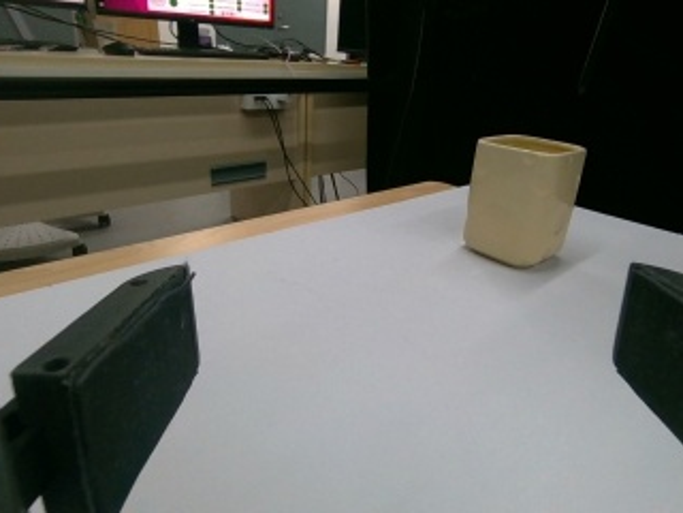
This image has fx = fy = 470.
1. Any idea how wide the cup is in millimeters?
94
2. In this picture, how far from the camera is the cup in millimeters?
400
